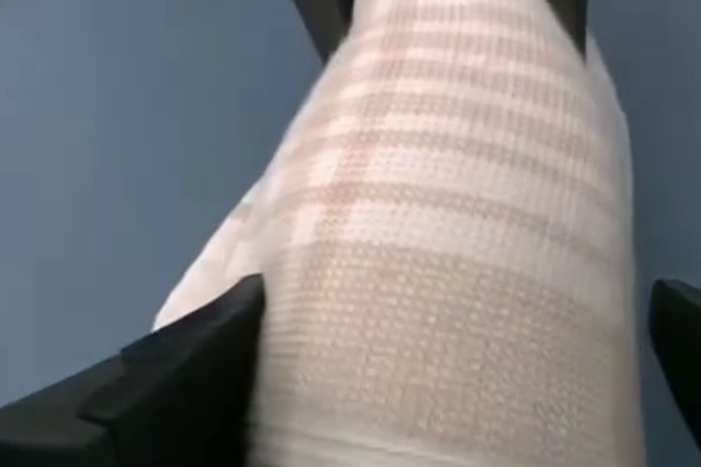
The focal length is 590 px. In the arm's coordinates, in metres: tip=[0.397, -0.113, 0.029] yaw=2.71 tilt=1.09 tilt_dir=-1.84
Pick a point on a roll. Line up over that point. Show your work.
Roll: pixel (456, 318)
Going straight down, the gripper lands at: (469, 317)
Offset right in the picture ≈ 0.003 m
Offset up in the picture ≈ -0.013 m
Picture right, in the arm's axes = (cos(yaw), sin(yaw)) = (cos(2.71), sin(2.71)) = (-0.908, 0.418)
Picture up, in the arm's axes = (-sin(yaw), cos(yaw)) = (-0.418, -0.908)
Move = offset right × picture right + offset up × picture up = 0.003 × (-0.908, 0.418) + (-0.013) × (-0.418, -0.908) = (0.003, 0.013) m
Goal = tip + move = (0.397, -0.113) + (0.003, 0.013) = (0.400, -0.100) m
Distance to move = √(0.003² + 0.013²) = 0.013 m
Lined up before moving (within 0.02 m)? 0.013 < 0.02, so yes
